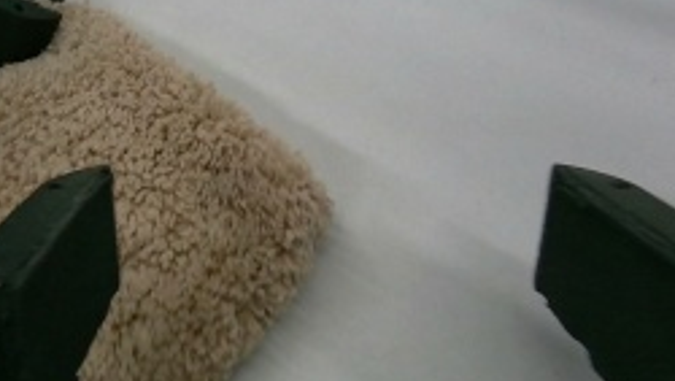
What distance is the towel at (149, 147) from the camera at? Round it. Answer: 13 centimetres.
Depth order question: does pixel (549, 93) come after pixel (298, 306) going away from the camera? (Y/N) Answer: Y.
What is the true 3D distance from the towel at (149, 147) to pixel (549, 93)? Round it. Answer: 9 centimetres.
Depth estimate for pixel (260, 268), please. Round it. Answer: 11 centimetres.
